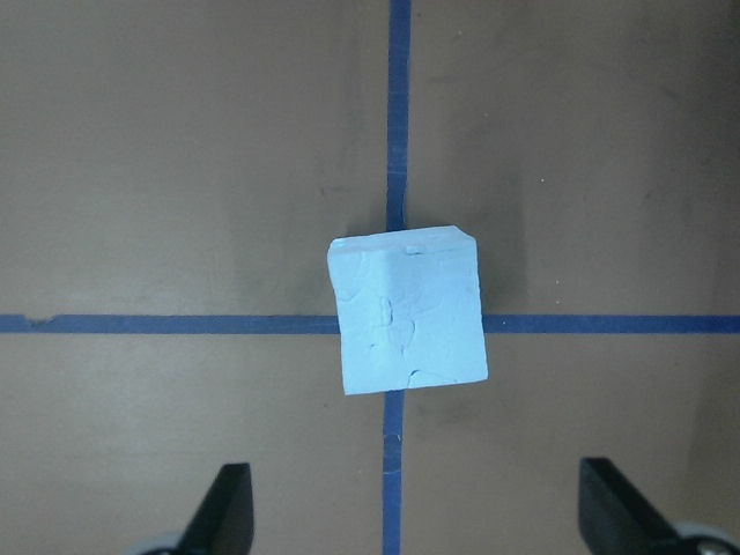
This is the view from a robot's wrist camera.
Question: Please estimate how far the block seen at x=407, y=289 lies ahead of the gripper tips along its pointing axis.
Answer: around 57 millimeters

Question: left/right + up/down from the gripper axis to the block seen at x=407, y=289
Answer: right 2 millimeters, then up 47 millimeters

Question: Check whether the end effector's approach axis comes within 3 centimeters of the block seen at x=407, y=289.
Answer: no

